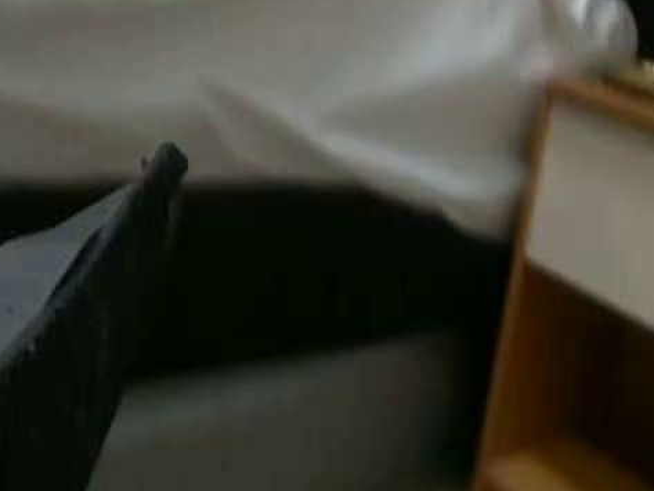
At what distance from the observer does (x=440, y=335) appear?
74.5 cm

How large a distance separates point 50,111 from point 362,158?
24.0 centimetres

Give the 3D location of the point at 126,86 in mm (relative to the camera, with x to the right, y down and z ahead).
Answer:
(-125, -77, 445)

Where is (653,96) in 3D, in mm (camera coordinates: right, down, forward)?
(307, -105, 592)

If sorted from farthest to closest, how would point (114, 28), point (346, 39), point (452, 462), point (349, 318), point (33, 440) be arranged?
point (452, 462) > point (349, 318) > point (346, 39) > point (114, 28) > point (33, 440)

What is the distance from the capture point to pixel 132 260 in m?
0.109

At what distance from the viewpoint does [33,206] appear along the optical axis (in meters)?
0.478

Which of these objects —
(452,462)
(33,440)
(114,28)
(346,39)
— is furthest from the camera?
(452,462)

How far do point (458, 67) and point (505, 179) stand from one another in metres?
0.119

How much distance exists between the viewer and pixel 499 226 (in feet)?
2.293

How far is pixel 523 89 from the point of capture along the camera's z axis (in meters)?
0.659

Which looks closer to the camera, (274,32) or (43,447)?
(43,447)

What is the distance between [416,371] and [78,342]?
0.661m

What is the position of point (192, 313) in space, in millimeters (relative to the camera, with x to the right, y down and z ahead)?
(-105, 40, 565)

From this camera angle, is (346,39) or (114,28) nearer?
(114,28)

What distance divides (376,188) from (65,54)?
10.39 inches

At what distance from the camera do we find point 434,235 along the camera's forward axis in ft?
2.266

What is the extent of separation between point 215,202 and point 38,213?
124 millimetres

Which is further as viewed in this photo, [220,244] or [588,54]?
[588,54]

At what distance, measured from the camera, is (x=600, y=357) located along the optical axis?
32.69 inches

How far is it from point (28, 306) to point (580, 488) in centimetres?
74.6

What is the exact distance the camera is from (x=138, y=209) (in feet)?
0.363

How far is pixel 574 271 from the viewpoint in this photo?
2.070 ft
